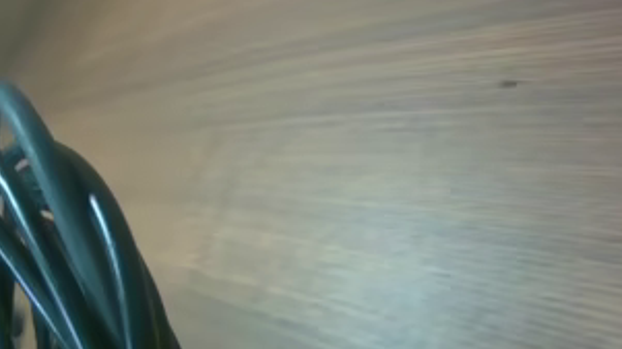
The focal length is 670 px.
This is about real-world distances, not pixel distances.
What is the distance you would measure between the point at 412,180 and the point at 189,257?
0.148m

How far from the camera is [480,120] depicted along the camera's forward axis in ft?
0.979

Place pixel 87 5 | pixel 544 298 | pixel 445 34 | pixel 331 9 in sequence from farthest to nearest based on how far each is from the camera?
pixel 87 5 → pixel 331 9 → pixel 445 34 → pixel 544 298

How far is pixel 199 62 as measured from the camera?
0.495m

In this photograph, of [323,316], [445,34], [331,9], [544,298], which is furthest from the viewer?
[331,9]

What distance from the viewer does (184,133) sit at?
46.0cm

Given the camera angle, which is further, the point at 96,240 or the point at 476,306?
the point at 476,306

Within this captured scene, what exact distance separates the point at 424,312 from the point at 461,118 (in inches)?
3.42

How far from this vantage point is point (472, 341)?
0.252 metres

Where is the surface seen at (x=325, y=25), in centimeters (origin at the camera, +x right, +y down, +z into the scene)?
(0.6, -8.7, 40.6)

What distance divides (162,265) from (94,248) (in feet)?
1.043

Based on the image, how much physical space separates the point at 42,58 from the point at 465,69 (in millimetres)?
617

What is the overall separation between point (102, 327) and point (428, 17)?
0.954ft

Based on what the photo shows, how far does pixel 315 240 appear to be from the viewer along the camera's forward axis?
32.8 centimetres

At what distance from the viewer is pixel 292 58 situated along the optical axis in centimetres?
41.3

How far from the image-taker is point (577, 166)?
260mm

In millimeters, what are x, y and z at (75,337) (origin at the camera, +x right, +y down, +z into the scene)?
(-34, 24, 91)

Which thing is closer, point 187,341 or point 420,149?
point 420,149

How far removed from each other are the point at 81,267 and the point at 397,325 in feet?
0.649

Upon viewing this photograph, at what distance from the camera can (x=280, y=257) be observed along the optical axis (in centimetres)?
33.9

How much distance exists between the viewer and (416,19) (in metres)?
0.356

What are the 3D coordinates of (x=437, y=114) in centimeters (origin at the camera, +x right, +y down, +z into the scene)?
(5.4, -2.6, 31.6)

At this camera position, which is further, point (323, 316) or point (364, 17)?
point (364, 17)
